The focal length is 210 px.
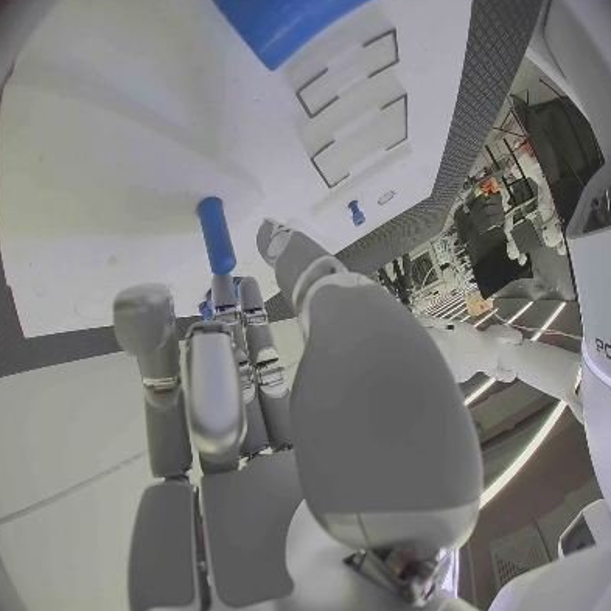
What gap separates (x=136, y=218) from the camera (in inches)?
4.01

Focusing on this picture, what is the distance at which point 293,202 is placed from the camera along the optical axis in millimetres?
182

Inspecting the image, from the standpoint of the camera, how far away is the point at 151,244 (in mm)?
131

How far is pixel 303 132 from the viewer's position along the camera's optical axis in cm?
11.7

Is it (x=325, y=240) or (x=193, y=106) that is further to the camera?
(x=325, y=240)

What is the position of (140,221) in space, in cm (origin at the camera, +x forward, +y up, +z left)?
(10.6, 4.5, 10.5)

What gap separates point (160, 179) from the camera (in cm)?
9.3

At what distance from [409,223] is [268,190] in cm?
32.5

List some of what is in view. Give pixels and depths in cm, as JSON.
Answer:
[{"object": "small blue peg", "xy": [215, 237], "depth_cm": 11.8}]

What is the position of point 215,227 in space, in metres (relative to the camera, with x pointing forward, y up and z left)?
(0.119, 0.039, 0.055)

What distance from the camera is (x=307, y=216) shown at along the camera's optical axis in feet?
0.692

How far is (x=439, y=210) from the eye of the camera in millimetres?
376

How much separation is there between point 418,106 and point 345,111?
7.8 cm

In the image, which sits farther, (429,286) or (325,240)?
(429,286)

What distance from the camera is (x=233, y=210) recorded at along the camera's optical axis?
15.3 cm

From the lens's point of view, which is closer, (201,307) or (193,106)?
(193,106)

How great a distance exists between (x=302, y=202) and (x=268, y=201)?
36mm

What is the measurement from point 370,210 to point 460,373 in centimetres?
31.2
